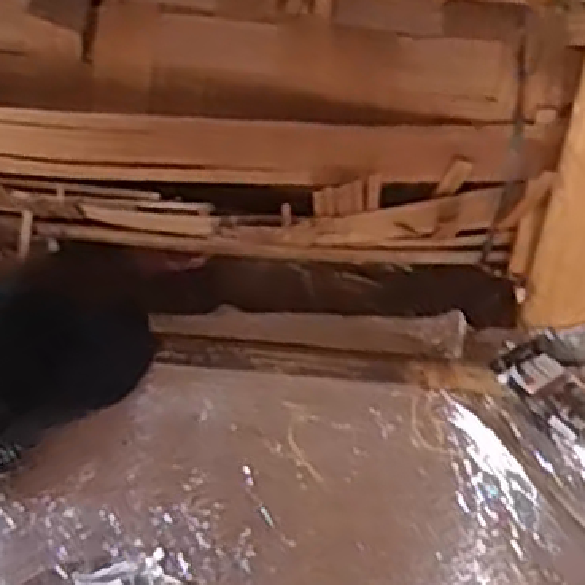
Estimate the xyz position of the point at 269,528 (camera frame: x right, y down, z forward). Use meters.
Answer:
(-0.020, 0.208, 0.872)

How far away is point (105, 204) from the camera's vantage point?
3.131 feet

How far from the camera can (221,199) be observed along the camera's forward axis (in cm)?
94.4

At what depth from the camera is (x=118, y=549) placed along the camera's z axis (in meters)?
0.846

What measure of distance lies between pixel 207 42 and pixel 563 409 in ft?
1.678

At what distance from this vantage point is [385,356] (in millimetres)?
1039

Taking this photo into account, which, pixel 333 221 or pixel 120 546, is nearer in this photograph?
pixel 120 546

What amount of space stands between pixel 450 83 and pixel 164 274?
0.369m

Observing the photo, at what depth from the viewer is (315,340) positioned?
3.451ft

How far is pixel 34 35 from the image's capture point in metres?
0.981

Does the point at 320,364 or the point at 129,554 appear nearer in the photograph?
the point at 129,554

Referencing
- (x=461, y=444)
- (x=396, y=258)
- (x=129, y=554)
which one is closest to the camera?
(x=129, y=554)

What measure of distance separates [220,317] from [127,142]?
8.95 inches

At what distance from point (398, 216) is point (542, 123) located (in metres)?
0.169

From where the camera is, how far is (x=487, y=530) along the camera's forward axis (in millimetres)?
879

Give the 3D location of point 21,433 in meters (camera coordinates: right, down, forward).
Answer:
(-0.256, 0.133, 0.931)

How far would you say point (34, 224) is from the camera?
3.350ft

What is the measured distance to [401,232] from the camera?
1013 millimetres

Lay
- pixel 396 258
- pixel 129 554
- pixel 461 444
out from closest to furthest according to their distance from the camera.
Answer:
pixel 129 554
pixel 461 444
pixel 396 258

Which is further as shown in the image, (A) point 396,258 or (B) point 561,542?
(A) point 396,258

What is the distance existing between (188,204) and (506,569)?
0.441 metres

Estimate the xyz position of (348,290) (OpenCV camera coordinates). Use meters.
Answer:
(0.066, -0.003, 1.164)

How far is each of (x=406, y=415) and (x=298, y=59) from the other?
374 mm
